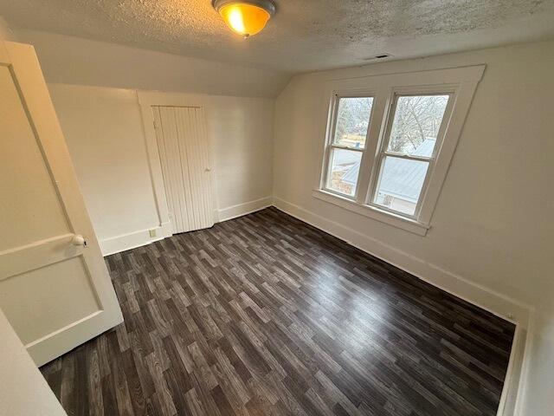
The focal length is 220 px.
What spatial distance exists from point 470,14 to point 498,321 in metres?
2.46

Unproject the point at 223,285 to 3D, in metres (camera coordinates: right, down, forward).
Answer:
(-0.57, 0.83, 2.31)

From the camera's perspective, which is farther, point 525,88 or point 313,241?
point 313,241

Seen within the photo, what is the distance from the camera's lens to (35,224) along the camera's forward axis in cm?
134

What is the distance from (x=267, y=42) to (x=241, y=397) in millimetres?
2570

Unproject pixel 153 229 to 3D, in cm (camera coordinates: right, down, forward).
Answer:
(-173, 30, 304)

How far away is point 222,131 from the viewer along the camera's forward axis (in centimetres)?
332

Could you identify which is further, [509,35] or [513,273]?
[513,273]

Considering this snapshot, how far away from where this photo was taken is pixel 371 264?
271 centimetres

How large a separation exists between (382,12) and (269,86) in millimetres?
2365

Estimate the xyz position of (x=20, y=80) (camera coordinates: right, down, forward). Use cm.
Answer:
(-137, -68, 116)

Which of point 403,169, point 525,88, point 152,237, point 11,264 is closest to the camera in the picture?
point 11,264

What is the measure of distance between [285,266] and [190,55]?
2.50 m

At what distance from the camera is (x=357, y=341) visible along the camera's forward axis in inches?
70.1

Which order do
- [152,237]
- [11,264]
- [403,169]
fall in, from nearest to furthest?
[11,264]
[403,169]
[152,237]

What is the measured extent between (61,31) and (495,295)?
4281 mm

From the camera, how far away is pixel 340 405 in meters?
1.38

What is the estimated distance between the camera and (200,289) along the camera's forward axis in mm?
2248

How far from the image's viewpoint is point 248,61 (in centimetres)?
238

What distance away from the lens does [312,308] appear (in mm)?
2078

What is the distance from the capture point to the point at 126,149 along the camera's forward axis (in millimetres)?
2604

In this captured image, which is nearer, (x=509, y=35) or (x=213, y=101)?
(x=509, y=35)

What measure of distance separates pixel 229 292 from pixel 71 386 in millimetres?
1222
